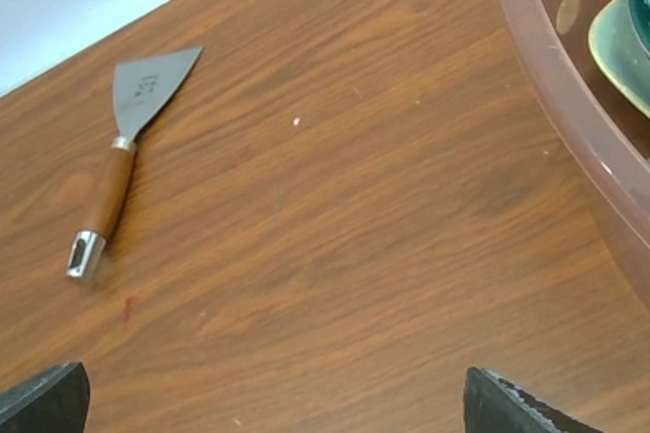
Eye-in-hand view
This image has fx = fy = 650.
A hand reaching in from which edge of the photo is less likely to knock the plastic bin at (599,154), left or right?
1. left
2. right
1. left

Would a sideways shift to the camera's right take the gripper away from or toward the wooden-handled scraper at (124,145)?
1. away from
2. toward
1. away from

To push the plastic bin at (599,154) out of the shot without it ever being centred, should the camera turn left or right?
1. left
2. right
1. left

